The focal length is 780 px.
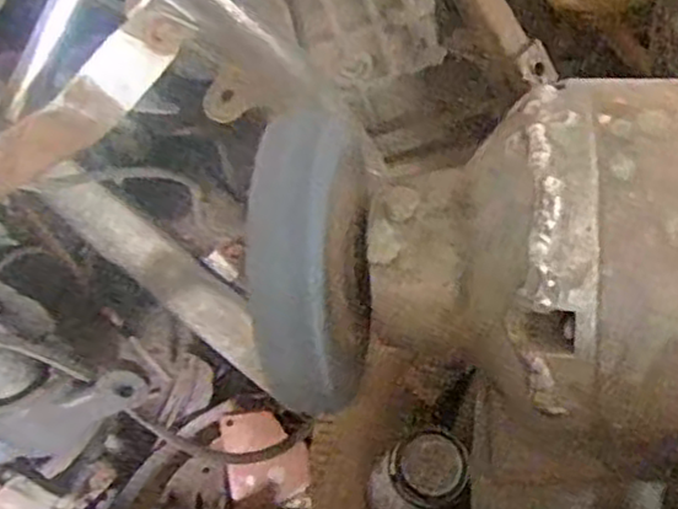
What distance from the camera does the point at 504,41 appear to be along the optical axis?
2.690 ft

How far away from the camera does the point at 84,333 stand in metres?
0.851

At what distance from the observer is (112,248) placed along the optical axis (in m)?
0.745

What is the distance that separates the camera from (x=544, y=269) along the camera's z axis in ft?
0.899

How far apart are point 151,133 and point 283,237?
0.606 meters

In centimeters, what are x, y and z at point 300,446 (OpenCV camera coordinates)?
(-3.1, 18.7, 77.3)

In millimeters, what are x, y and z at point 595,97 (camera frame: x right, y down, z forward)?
(102, -63, 301)

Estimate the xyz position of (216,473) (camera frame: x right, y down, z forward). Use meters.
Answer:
(-0.114, 0.222, 0.824)

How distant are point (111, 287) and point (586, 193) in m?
0.674

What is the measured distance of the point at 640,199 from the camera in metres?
0.267

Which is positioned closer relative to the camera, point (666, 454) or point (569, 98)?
point (569, 98)

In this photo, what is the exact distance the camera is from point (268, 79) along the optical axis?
0.622m

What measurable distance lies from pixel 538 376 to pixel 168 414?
2.054 feet

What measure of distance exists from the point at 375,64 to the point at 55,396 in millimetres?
429

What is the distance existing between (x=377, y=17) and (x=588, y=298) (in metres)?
0.564

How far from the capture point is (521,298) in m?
0.284

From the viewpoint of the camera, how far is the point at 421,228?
12.78 inches

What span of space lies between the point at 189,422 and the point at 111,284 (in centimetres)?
16.0

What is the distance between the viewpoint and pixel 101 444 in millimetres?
811
